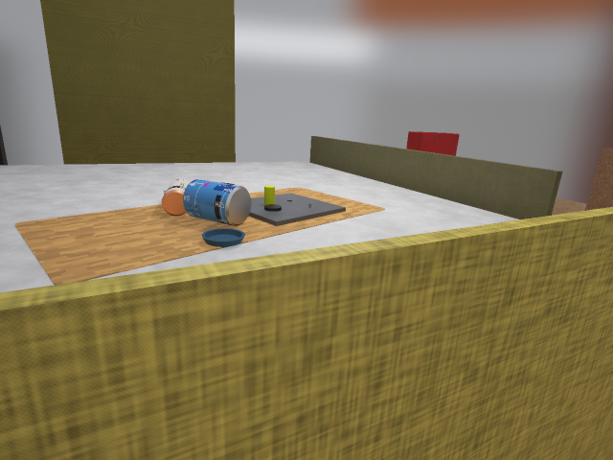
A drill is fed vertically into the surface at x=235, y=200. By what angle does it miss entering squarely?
~89 degrees
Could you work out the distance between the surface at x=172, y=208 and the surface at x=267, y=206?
~0.187 meters
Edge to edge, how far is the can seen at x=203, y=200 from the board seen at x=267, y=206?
~0.026 meters
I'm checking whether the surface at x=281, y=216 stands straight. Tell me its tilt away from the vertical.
~87 degrees
